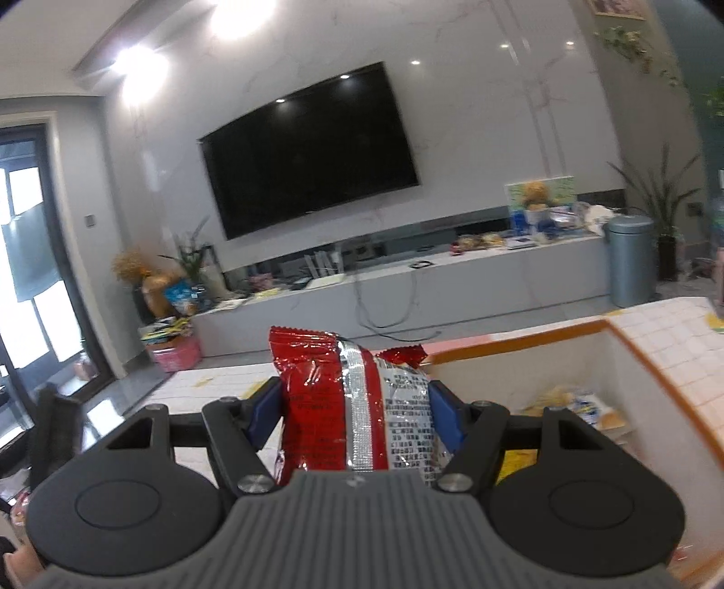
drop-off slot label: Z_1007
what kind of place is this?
it looks like an indoor room with pale walls and a big screen mounted up high.
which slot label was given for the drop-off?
the drop-off slot label is Z_1007.
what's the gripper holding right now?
a shiny red and silver packet
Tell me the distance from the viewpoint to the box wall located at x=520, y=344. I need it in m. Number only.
0.32
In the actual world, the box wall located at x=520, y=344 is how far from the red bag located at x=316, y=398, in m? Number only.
0.27
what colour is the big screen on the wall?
the screen is black.
